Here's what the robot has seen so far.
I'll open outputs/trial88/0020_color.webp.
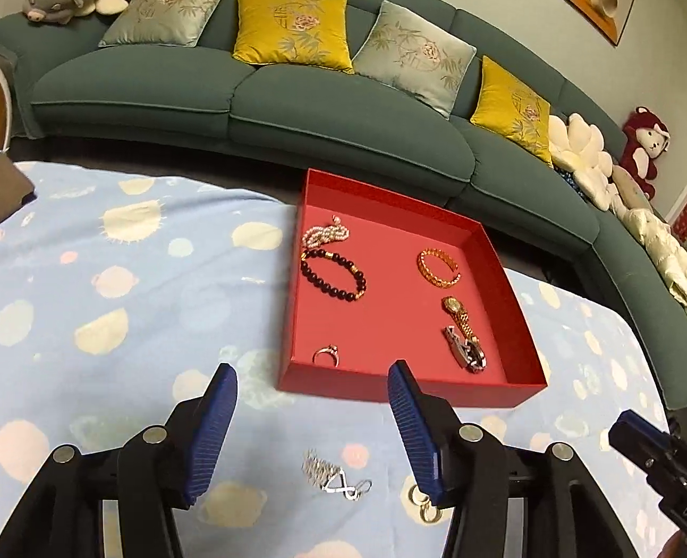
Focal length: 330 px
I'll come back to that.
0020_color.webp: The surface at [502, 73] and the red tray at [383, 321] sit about 140.5 cm from each other.
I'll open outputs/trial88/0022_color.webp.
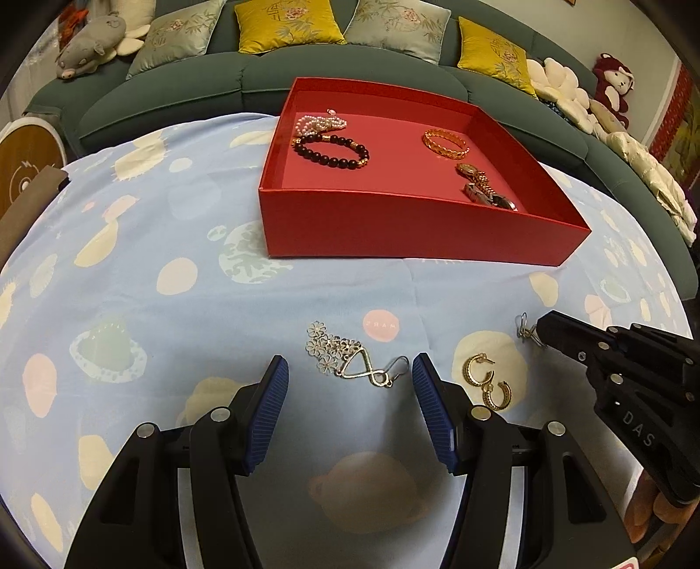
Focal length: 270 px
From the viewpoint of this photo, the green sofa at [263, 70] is 55.2 cm away.
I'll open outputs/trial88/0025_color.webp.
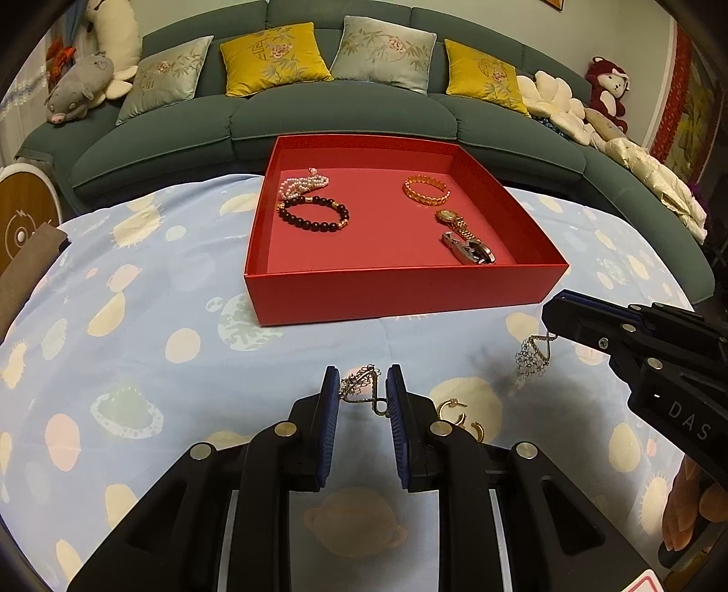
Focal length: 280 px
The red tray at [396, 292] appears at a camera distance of 17.6 cm.
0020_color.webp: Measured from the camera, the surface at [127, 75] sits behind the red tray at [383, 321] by 32.7 cm.
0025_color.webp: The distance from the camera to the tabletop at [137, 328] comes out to 16.5 cm.
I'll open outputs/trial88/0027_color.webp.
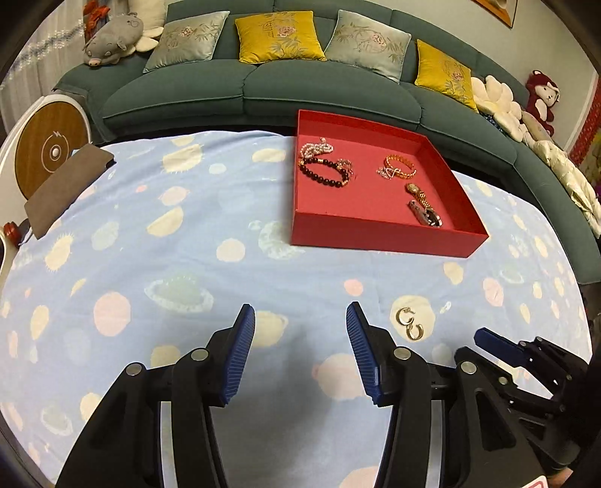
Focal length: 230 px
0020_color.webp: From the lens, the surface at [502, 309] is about 34.3 cm away.
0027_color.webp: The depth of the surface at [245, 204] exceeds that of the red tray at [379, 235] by 4.2 cm.
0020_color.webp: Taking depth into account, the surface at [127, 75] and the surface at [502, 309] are 101.7 cm apart.
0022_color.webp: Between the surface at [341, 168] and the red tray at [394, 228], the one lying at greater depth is the surface at [341, 168].
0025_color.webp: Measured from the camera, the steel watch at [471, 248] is 24.1 cm away.
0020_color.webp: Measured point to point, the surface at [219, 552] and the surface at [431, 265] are 35.9 cm apart.
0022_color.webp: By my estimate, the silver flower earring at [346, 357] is 13.0 cm from the camera.
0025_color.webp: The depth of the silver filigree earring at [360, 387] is 16.2 cm.
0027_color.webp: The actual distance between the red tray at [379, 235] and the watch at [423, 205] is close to 13.7 cm.
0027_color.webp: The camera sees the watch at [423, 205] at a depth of 29.9 cm.
